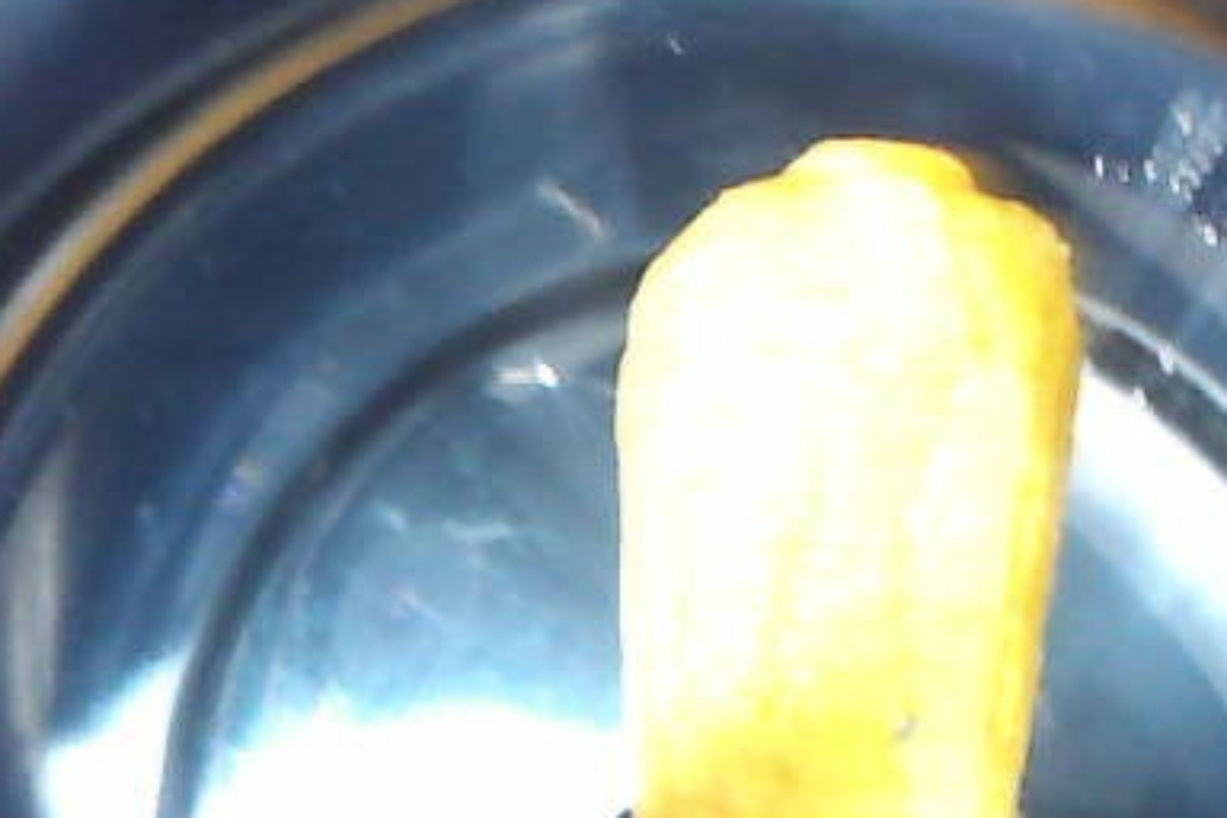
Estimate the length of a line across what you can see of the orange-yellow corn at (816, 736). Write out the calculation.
Actual size ≈ 3.1 cm
Edges: (627, 736), (1030, 736)
Size in pixels = 1030 - 627 = 403 px
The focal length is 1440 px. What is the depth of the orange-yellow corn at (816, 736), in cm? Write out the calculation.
Distance from the camera = focal length * actual size / size in pixels = 1440 * 3.1 / 403 = 11.1 cm
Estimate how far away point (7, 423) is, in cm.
14.2
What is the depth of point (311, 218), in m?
0.147
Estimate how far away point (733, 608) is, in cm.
10.6
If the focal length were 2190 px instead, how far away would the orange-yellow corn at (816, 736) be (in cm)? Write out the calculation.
Distance from the camera = focal length * actual size / size in pixels = 2190 * 3.1 / 403 = 16.8 cm
